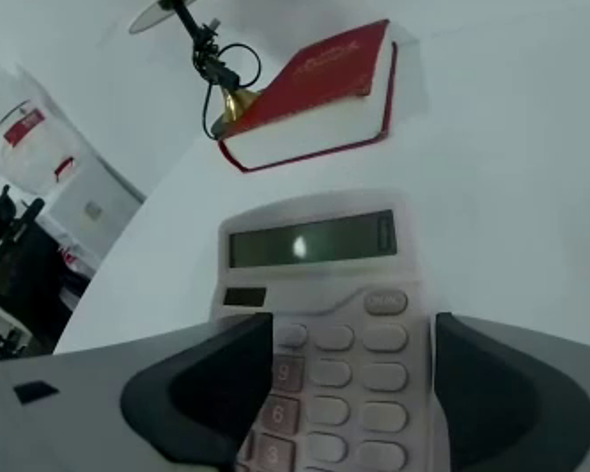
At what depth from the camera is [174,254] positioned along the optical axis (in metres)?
0.289

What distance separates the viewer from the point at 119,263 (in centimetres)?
35.4

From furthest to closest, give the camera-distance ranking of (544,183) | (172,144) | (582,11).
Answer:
(172,144)
(582,11)
(544,183)

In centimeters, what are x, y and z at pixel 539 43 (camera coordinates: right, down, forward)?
(27.2, -21.2, 17.0)

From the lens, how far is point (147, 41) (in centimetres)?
46.3

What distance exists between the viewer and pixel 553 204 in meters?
0.109

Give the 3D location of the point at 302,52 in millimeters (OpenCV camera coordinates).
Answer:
(-1, -298, 378)

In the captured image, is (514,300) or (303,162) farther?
(303,162)

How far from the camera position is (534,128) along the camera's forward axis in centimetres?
13.6

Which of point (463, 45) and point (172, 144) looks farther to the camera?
point (172, 144)

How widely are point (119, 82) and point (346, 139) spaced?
68.4 cm

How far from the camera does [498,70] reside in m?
0.186

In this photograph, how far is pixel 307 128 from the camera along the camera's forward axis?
0.228m

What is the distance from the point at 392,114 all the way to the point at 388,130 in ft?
0.087

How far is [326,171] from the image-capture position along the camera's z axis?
0.775 ft

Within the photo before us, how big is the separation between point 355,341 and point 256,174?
0.777ft

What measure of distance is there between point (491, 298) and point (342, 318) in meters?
0.079
